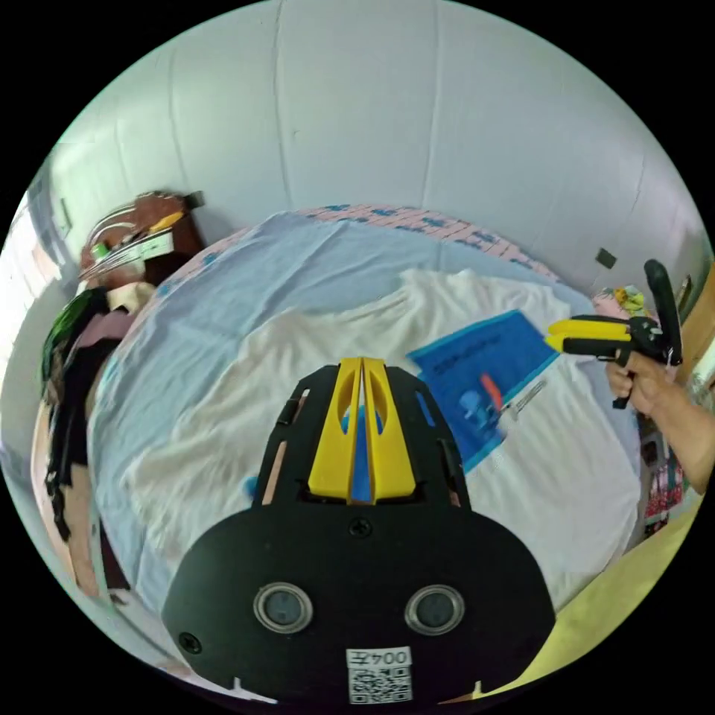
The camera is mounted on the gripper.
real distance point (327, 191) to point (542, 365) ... 113.4 cm
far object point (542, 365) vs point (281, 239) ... Point (281, 239)
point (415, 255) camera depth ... 56.6 cm
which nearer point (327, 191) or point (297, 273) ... Point (297, 273)
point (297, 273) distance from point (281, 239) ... 24.7 cm
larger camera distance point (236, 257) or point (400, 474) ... Point (236, 257)
